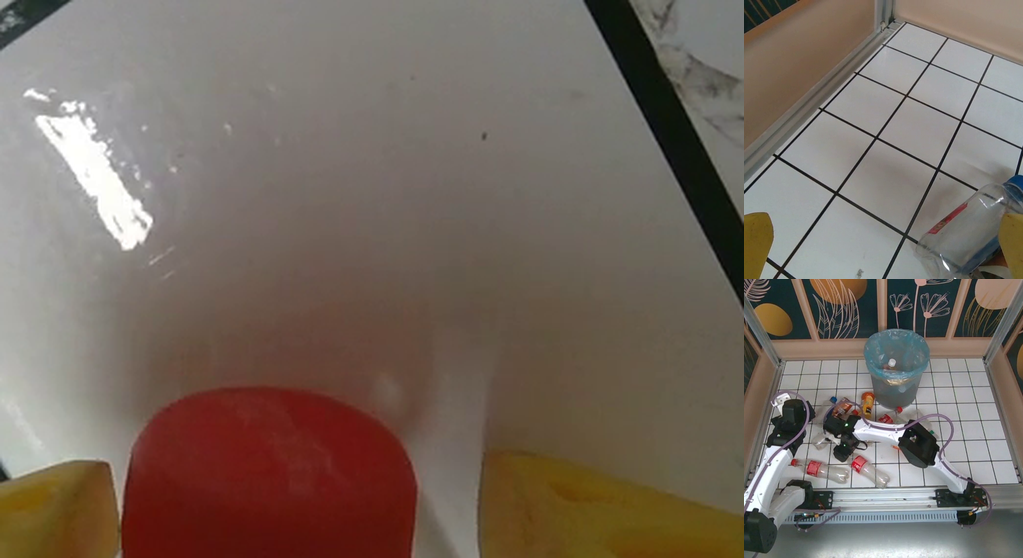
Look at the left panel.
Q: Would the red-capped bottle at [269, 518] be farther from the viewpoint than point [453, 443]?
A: No.
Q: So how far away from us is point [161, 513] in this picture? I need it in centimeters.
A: 8.1 cm.
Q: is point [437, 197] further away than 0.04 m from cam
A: Yes.
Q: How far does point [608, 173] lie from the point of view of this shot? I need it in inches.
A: 3.5 in.
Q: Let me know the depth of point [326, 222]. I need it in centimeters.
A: 9.2 cm.
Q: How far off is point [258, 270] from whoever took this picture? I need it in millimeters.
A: 95 mm.
